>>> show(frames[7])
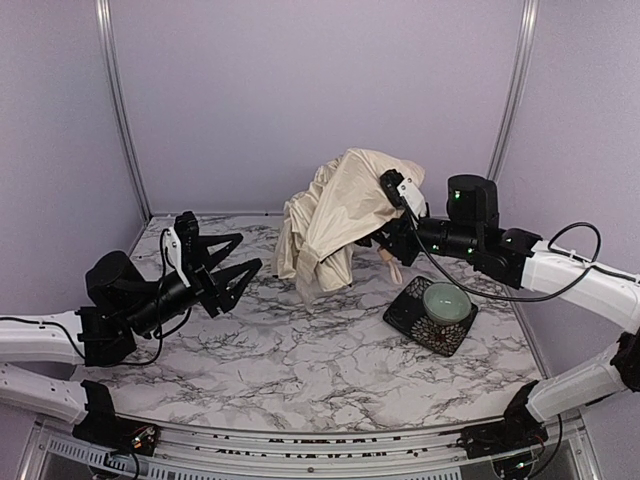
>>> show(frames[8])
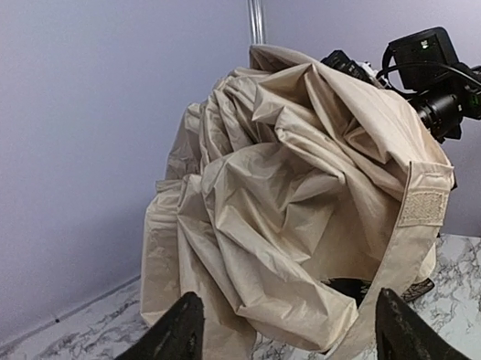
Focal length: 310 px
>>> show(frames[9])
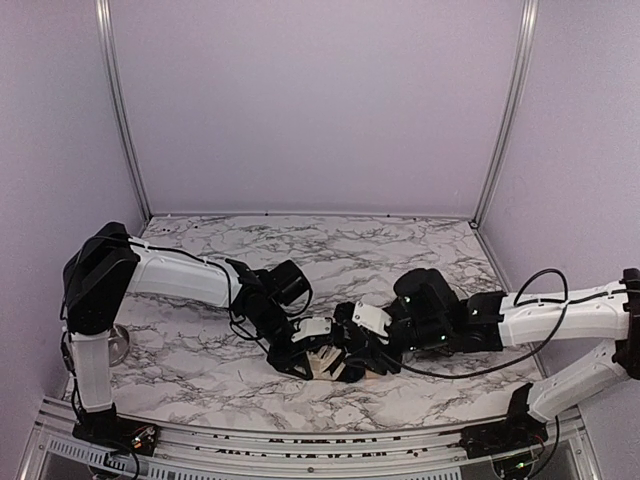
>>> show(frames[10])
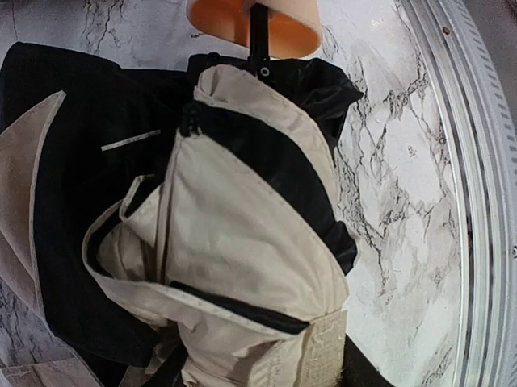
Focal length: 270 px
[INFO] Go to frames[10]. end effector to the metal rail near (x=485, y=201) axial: 77 mm
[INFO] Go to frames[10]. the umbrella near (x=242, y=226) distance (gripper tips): 62 mm
